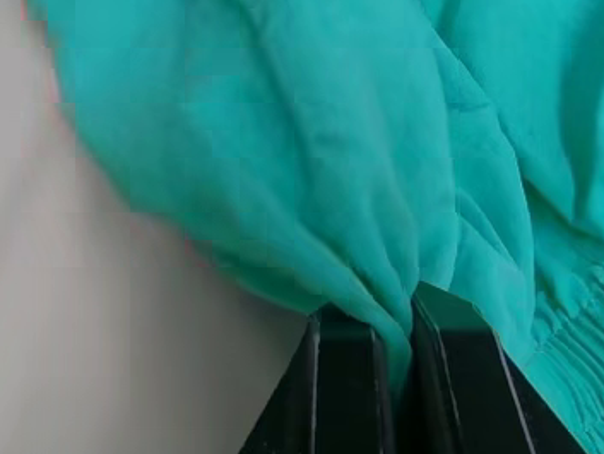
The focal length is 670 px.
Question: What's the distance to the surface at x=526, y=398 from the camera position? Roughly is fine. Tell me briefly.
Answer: Looks like 7 cm.

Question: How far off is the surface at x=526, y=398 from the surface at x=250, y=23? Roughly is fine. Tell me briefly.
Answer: Around 7 cm.

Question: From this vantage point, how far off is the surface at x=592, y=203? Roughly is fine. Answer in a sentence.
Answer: Its depth is about 13 cm.

